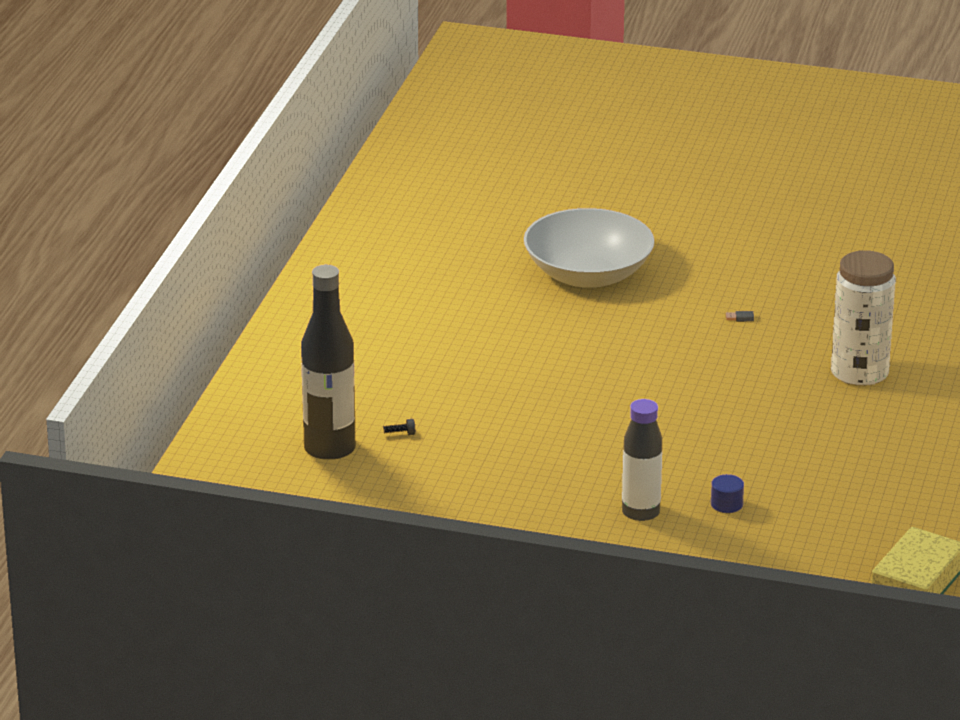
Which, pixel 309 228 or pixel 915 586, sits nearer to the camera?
pixel 915 586

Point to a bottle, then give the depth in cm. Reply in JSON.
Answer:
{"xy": [642, 463], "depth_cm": 388.7}

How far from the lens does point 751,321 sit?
14.105 ft

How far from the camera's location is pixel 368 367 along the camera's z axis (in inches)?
165.62

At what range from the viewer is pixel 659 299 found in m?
4.346

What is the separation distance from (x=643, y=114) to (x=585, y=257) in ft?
1.342

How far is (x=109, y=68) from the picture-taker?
680.5 centimetres

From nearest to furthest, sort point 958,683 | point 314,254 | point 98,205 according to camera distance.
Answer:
point 958,683 < point 314,254 < point 98,205

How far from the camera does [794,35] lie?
6934 millimetres

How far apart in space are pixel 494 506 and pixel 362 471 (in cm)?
16.6

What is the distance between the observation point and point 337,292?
3.946m

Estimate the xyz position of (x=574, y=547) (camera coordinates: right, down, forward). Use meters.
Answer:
(0.092, 0.182, 3.428)

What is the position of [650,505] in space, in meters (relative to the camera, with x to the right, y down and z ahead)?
(0.189, 0.162, 3.919)

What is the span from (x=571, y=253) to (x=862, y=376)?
461mm

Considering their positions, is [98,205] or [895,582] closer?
[895,582]

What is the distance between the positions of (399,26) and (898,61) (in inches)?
82.95

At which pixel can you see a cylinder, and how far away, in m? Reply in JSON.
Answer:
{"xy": [727, 493], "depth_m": 3.925}

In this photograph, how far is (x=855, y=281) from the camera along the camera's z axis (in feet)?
13.447

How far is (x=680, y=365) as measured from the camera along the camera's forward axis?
4212 millimetres
